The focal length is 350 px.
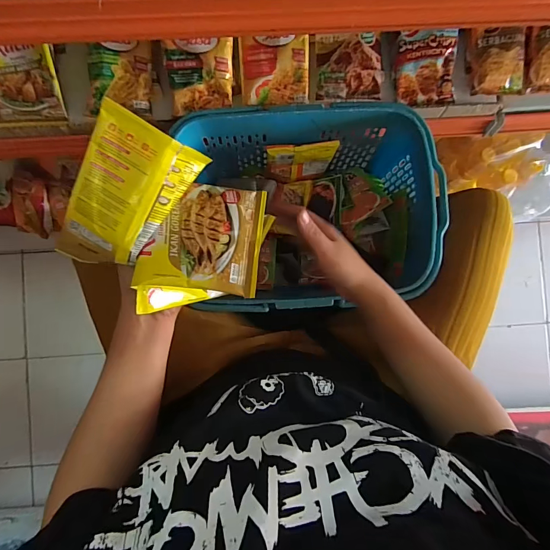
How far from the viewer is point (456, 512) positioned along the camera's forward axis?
218 mm

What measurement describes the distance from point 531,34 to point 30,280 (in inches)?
50.11

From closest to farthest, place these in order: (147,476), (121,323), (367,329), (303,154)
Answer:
(147,476) < (121,323) < (367,329) < (303,154)

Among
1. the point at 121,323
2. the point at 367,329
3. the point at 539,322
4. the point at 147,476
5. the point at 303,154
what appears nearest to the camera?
the point at 147,476

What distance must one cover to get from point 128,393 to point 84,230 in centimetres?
16.2

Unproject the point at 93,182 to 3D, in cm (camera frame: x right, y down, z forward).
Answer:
(-14.1, -7.2, 27.1)

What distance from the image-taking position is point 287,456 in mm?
253

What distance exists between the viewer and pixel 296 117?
507 millimetres

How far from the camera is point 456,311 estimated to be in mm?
455

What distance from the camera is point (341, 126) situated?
1.740ft

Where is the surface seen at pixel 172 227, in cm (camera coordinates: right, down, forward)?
(-8.9, -4.1, 30.3)

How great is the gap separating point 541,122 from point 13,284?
1412mm

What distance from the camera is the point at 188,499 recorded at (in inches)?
8.86

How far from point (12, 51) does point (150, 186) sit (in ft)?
1.409

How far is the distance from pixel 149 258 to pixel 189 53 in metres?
0.356

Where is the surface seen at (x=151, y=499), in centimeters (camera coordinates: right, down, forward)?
(-8.3, 15.1, 23.5)

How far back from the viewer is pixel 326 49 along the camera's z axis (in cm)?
52.4

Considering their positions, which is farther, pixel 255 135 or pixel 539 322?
pixel 539 322

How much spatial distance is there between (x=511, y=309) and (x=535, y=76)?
757 mm

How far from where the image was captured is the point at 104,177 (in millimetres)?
270

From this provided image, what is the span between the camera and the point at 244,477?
9.38 inches

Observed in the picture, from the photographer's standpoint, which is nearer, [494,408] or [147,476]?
[147,476]

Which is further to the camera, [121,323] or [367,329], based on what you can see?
[367,329]
